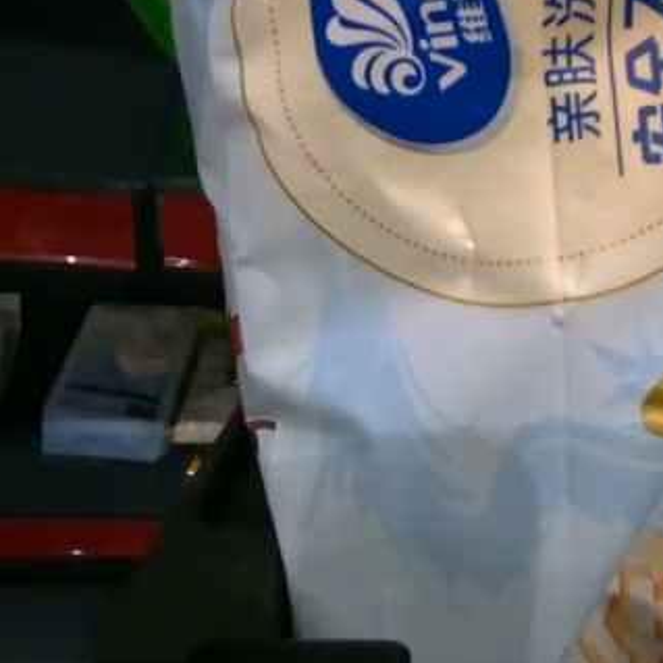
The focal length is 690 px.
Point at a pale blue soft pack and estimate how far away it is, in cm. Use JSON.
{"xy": [109, 410], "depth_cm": 68.1}
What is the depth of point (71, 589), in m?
0.948
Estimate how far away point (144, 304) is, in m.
0.785
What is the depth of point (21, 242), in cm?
36.7
